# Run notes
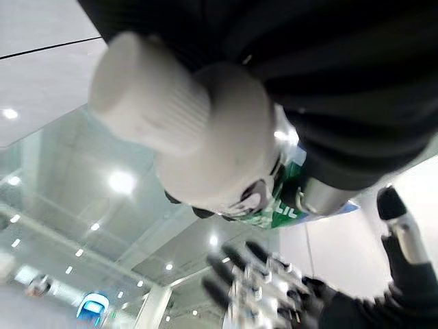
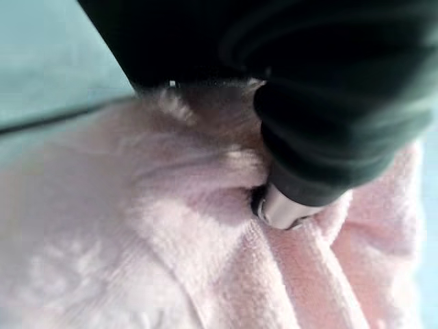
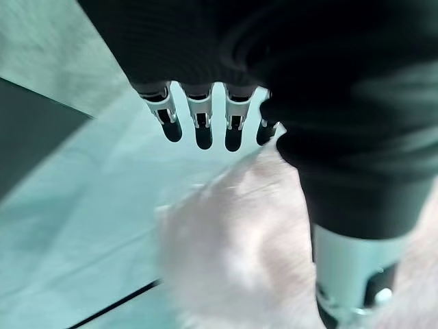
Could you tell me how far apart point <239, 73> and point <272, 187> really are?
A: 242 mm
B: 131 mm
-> B
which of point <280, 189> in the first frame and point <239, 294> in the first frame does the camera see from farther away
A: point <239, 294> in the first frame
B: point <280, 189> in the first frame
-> A
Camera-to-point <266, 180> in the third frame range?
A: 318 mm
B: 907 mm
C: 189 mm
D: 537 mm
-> C
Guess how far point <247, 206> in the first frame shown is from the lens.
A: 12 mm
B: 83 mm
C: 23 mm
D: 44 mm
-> B
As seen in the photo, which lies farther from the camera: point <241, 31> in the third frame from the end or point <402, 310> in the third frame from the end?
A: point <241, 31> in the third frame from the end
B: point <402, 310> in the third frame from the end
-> B
